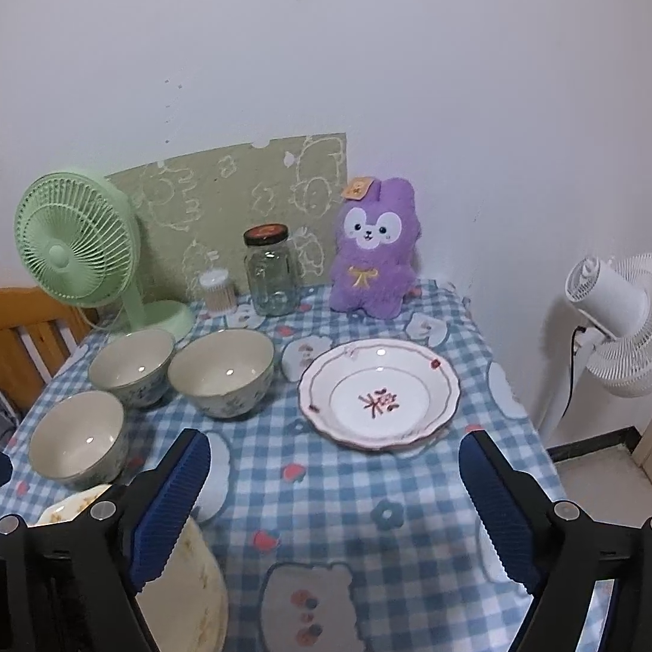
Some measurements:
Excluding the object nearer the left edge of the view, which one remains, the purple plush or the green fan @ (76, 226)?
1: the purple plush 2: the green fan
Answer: 1: the purple plush
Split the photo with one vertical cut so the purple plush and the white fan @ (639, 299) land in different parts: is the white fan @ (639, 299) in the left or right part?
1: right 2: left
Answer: 1: right
